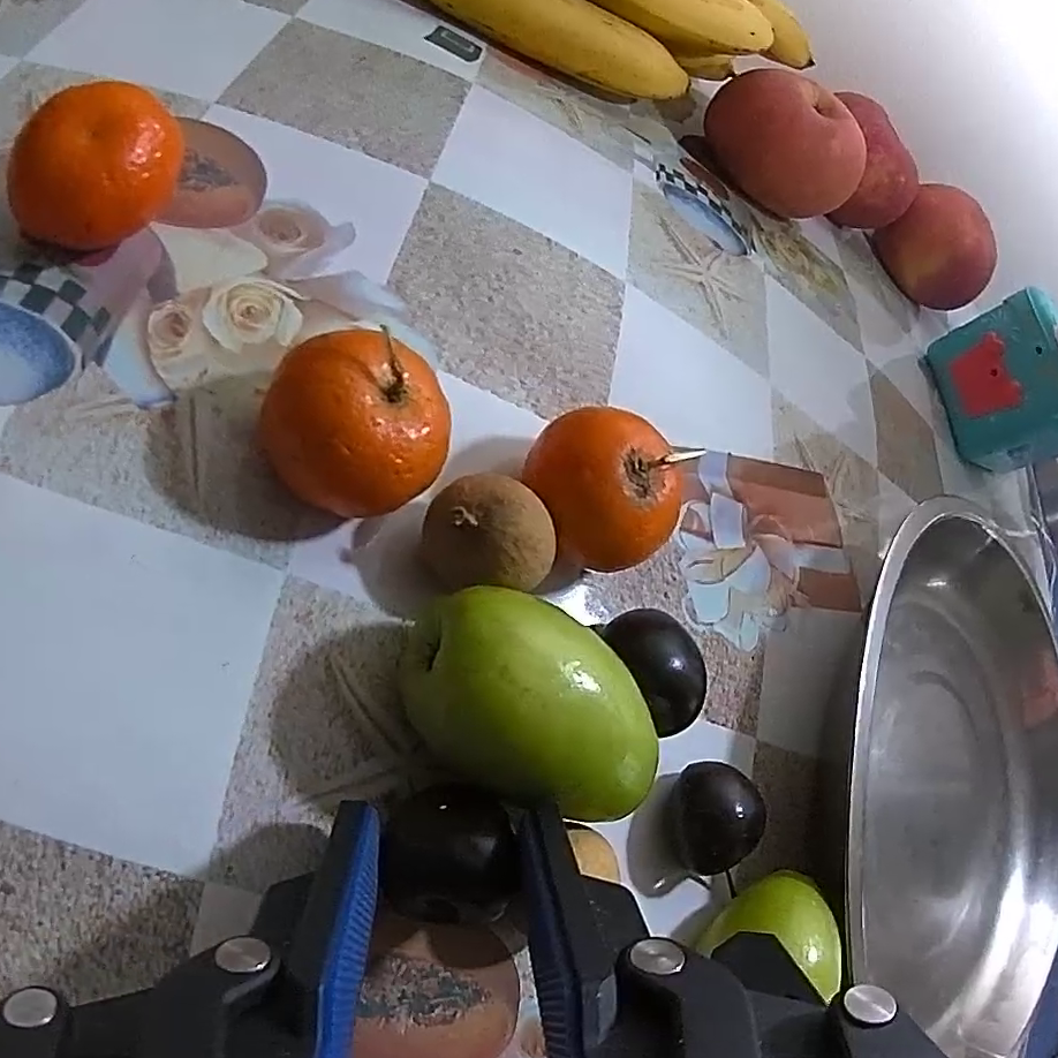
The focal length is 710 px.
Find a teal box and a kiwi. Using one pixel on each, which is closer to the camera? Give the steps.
Teal box: at (1000, 372), depth ≈ 25.7 cm
Kiwi: at (488, 528), depth ≈ 13.4 cm
Comparison: 13.4 < 25.7
Answer: kiwi
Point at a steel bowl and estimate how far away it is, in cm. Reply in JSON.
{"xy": [949, 803], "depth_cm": 22.9}
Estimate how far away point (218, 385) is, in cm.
14.0
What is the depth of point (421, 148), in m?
0.173
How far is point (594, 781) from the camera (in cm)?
12.7
